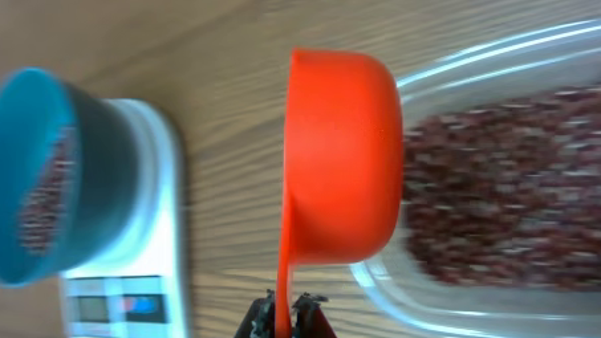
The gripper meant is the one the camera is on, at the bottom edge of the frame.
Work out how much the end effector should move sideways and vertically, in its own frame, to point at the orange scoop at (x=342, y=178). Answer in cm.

right by 1.1, up by 2.6

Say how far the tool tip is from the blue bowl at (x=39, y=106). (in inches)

14.7

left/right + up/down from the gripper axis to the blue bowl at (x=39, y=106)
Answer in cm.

left by 22.9, down by 3.9

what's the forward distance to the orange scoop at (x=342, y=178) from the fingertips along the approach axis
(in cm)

1.9

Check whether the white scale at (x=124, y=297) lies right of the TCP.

Nope.

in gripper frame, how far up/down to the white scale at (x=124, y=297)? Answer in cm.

down by 18.8

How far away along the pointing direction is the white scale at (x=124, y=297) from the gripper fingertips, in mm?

218

